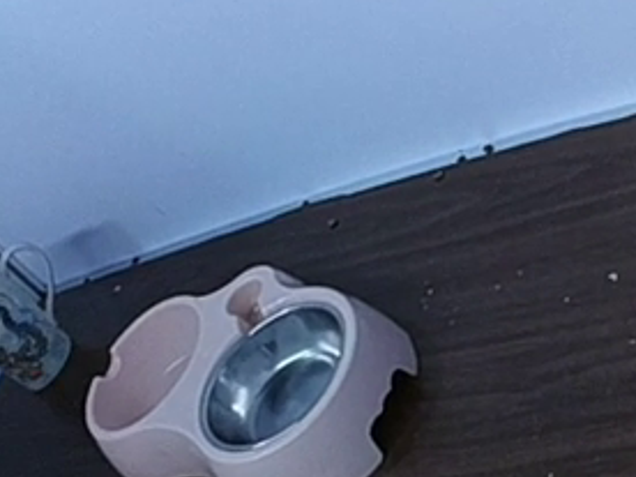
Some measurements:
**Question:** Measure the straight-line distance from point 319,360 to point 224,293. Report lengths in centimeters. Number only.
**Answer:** 11.7

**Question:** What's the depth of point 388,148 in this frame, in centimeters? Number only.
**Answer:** 69.9

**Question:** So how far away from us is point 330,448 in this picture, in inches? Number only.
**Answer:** 17.8

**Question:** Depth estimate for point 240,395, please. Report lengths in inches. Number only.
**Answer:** 21.2

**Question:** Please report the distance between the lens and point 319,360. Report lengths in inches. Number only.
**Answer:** 20.7

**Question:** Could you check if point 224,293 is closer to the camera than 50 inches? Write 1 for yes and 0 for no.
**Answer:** 1

